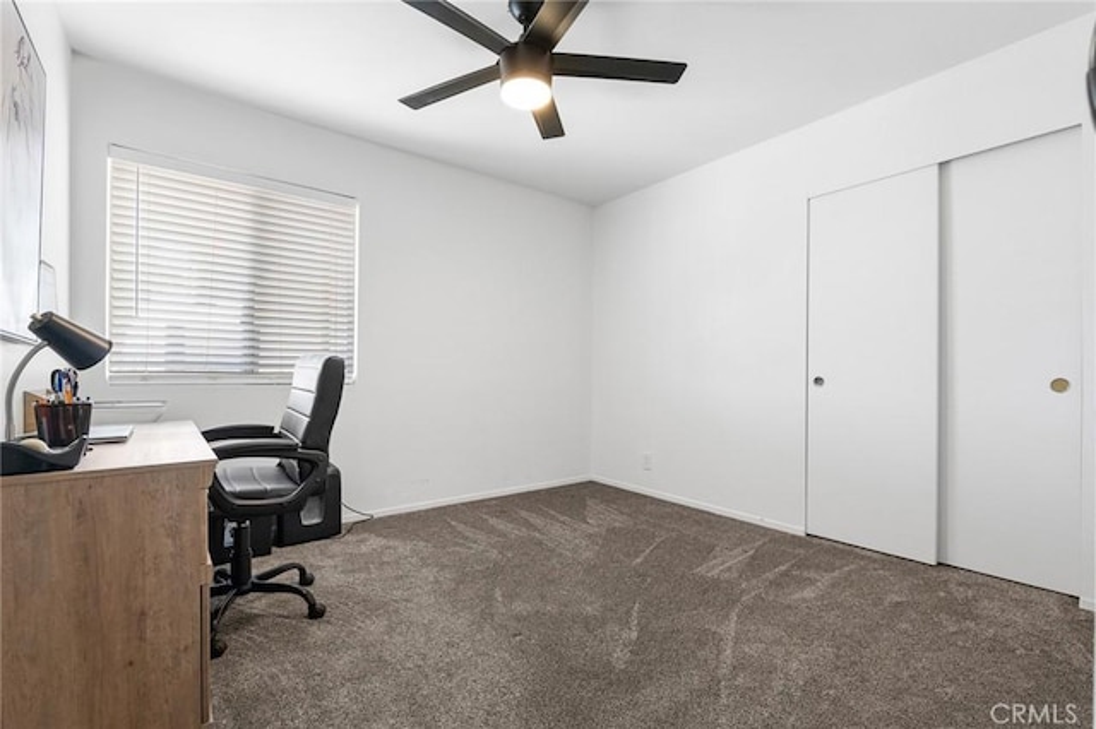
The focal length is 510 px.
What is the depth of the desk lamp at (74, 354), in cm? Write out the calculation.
Edge pixels: (4, 437), (112, 341)
Physical span ≈ 36.9 cm
Apparent span = √((112 - 4)² + (437 - 341)²) = 144 px
Distance = focal length · physical span / apparent span = 510 · 36.9 / 144 = 130.7 cm
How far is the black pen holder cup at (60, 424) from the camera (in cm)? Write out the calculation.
Edge pixels: (35, 423), (91, 423)
Physical span ≈ 14.3 cm
Apparent span = 91 - 35 = 56 px
Distance = focal length · physical span / apparent span = 510 · 14.3 / 56 = 130.2 cm
